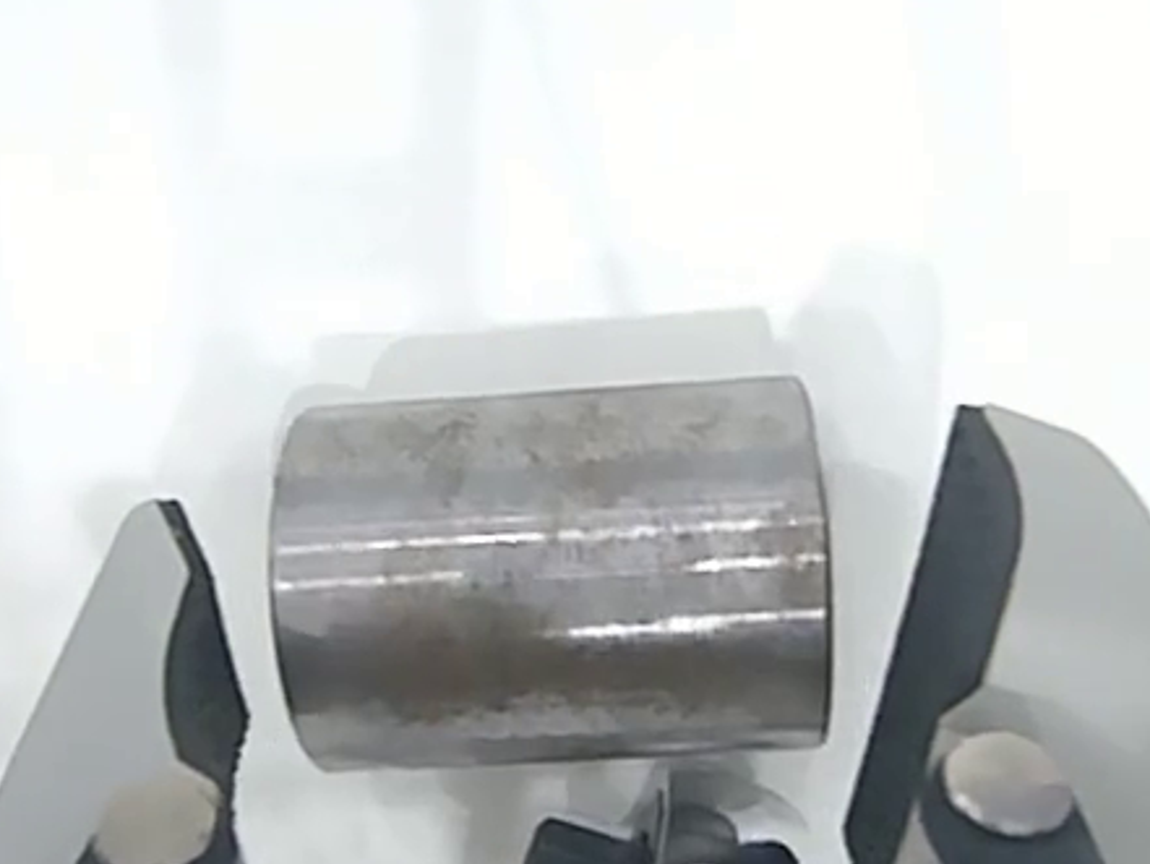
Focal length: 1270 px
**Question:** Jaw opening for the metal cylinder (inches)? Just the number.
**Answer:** 1.4

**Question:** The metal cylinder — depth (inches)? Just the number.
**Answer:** 4.6

